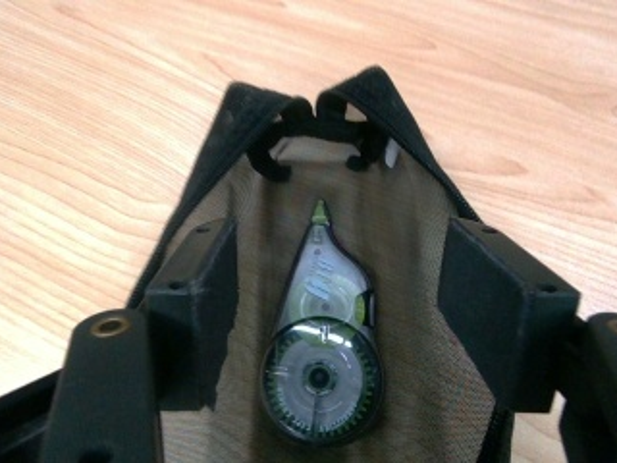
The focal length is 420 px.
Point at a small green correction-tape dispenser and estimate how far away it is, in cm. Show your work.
Pixel: (322, 381)
Opposite edges: (278, 323), (373, 323)
Size in pixels = 373 - 278 = 95 px
Actual size ~ 3.7 cm
Depth = focal length * actual size / size in pixels = 420 * 3.7 / 95 = 16.4 cm
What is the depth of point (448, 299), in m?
0.097
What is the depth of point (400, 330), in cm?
17.9
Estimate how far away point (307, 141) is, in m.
0.221
